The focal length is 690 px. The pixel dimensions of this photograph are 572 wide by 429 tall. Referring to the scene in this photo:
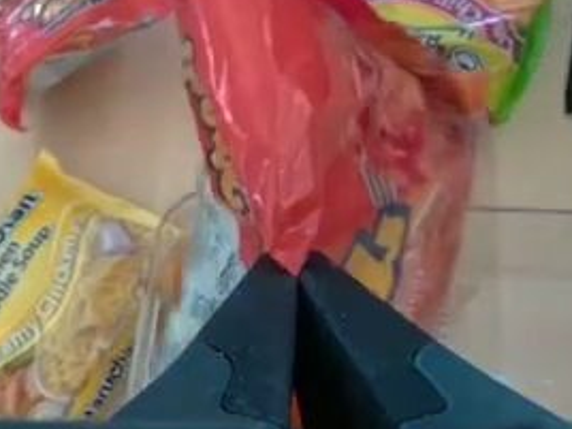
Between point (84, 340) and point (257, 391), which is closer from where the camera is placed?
point (257, 391)

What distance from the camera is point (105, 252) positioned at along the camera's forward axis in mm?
387

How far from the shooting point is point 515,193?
0.387m

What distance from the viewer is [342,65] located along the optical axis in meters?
0.112

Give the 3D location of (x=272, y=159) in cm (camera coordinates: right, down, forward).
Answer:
(-0.2, -0.8, 10.2)

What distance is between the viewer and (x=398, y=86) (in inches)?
5.11

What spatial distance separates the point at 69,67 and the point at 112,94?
3.8cm

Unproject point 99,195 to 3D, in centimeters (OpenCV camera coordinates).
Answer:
(-11.3, -1.2, 40.7)

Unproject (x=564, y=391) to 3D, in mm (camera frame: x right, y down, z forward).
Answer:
(136, 87, 364)

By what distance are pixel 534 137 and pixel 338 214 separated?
1.021 feet

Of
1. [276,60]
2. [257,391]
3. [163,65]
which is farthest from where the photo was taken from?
[163,65]

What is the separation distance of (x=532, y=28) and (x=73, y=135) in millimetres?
280

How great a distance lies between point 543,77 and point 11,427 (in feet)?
1.337

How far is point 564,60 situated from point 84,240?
0.956 feet

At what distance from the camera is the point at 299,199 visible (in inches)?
4.05

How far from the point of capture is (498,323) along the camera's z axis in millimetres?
375

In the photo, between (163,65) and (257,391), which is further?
(163,65)

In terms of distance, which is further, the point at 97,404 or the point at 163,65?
the point at 163,65

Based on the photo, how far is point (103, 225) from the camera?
39.7 cm

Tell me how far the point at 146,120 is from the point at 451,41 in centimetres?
19.0

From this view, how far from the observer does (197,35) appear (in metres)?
0.101

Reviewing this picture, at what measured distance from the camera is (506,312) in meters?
0.375

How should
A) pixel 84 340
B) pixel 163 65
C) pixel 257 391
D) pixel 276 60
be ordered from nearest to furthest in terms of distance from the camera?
pixel 257 391 → pixel 276 60 → pixel 84 340 → pixel 163 65
